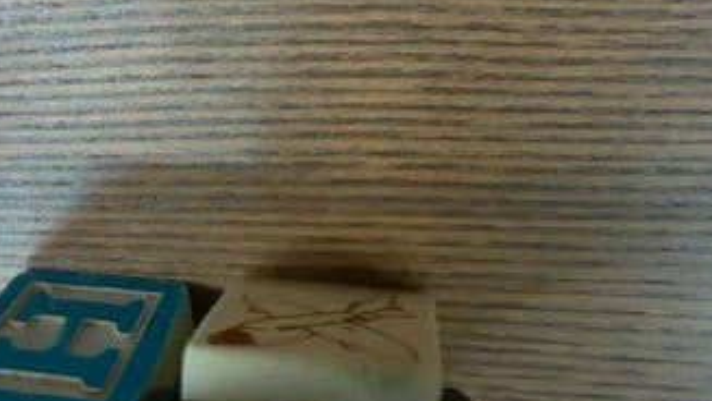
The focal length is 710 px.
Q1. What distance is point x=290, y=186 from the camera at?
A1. 10.3 cm

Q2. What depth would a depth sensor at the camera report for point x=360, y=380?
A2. 8.2 cm

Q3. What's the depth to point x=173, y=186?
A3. 10.5 cm

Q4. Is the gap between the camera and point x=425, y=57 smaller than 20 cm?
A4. Yep

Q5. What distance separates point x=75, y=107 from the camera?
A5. 10.0 cm

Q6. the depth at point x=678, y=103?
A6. 9.2 cm

